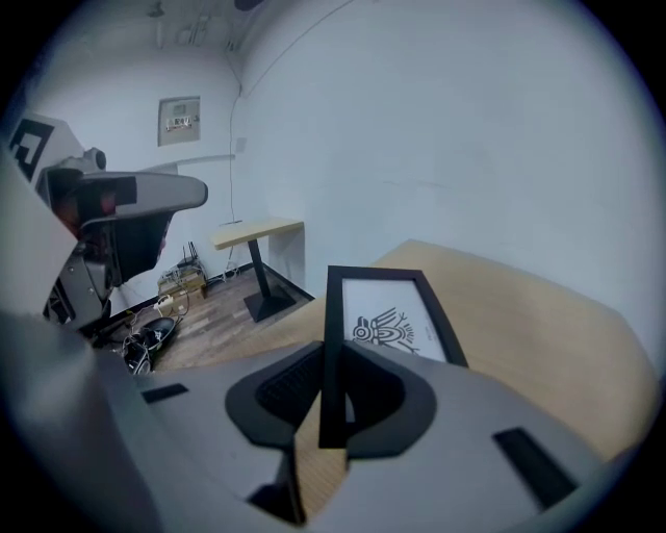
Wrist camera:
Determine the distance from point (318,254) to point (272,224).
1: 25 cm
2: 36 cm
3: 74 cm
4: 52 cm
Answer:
2
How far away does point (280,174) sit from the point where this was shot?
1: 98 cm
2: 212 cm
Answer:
1
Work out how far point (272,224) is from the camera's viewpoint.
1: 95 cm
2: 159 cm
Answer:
1
